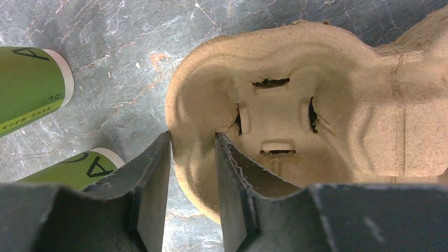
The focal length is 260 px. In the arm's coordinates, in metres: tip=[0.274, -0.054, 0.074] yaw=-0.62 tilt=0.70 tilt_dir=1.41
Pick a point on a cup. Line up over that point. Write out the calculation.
Cup: at (7, 84)
Going straight down, the gripper lands at: (192, 137)
Offset right in the image ~ -0.148 m
Offset up in the image ~ 0.021 m
Image right, in the arm's axes = (cos(yaw), sin(yaw)) = (cos(-0.62), sin(-0.62)) = (0.814, -0.581)
Image up, in the arm's axes = (-sin(yaw), cos(yaw)) = (0.581, 0.814)
Move = offset right * image right + offset up * image up = -0.148 * (0.814, -0.581) + 0.021 * (0.581, 0.814) = (-0.108, 0.103) m
Target = tip + move = (0.274, -0.054) + (-0.108, 0.103) = (0.166, 0.049) m
Distance to move = sqrt((-0.108)**2 + 0.103**2) = 0.149 m
Already lined up (within 0.02 m)? 0.149 >= 0.02, so no
